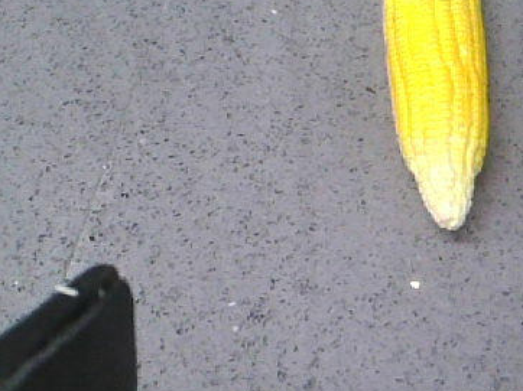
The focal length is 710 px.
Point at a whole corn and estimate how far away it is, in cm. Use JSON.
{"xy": [435, 62], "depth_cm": 32.6}
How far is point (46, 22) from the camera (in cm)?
40.0
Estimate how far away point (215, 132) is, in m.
0.35
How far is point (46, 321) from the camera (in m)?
0.09
